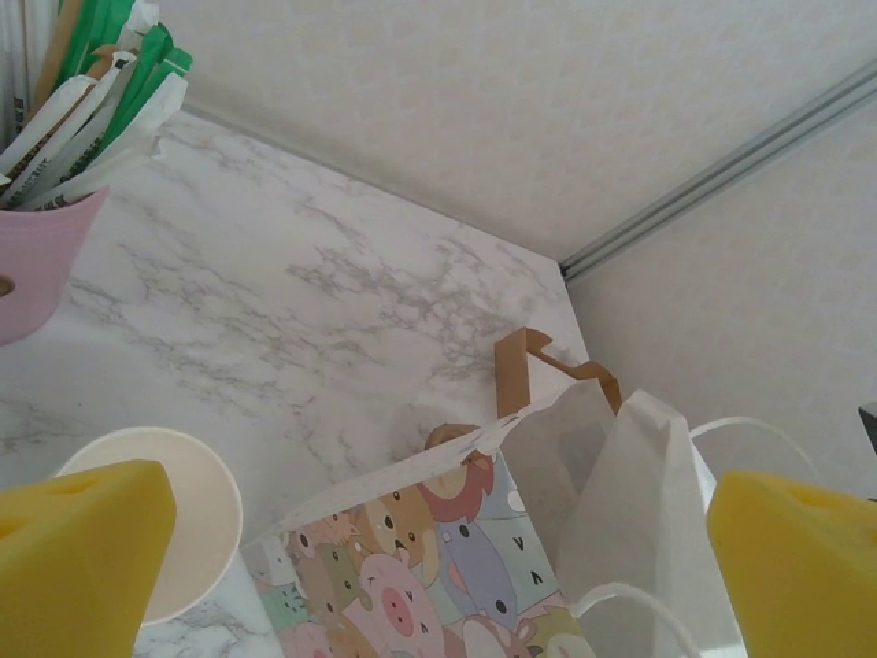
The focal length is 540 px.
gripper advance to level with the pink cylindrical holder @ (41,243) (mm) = 190
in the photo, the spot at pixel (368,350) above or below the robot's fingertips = above
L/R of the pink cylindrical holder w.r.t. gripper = left
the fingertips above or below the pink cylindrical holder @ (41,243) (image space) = below
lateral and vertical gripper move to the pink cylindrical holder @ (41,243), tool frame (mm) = 210 to the left, 26 down
